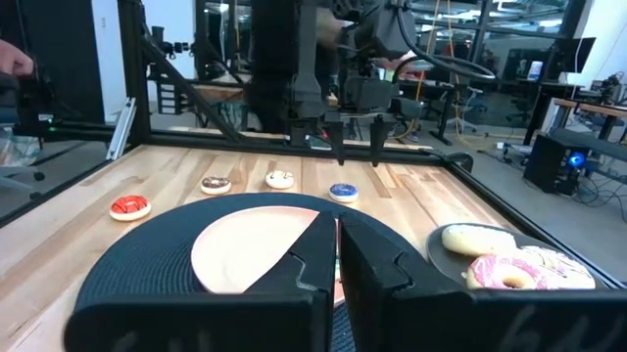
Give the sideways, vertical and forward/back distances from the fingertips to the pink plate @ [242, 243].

Left by 9.8 centimeters / down by 16.2 centimeters / forward by 24.4 centimeters.

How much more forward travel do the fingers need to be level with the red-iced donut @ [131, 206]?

29.8 centimeters.

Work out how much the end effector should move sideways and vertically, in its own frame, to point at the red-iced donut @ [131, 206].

Left by 26.1 centimeters / down by 13.8 centimeters.

